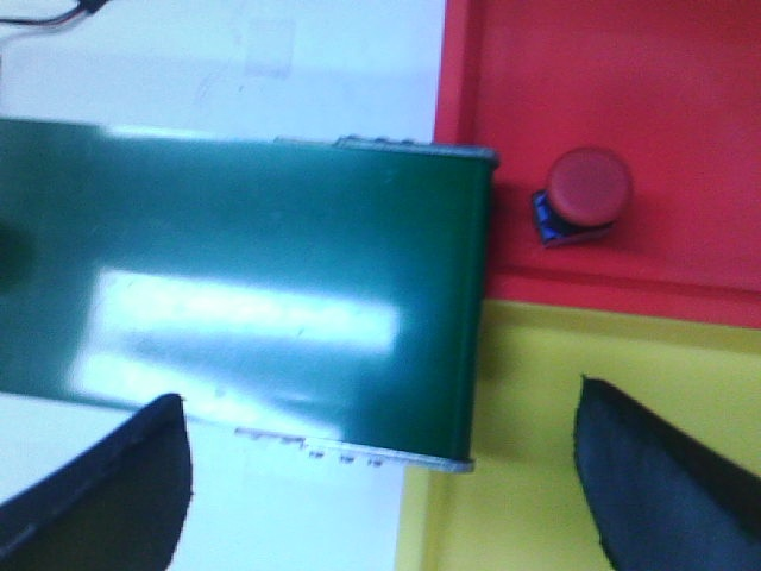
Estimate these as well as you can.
Left/right offset of the yellow tray @ (559, 416) with respect to the end effector? My estimate is 9.9 cm to the right.
Left/right offset of the red tray @ (666, 73) with respect to the end effector? My estimate is 16.7 cm to the right.
Work out how far the yellow tray @ (559, 416) is from the camera's viewpoint. About 33.3 cm from the camera.
Tool tip moves 63 cm along its heading. Still short of the red tray @ (666, 73) afterwards? no
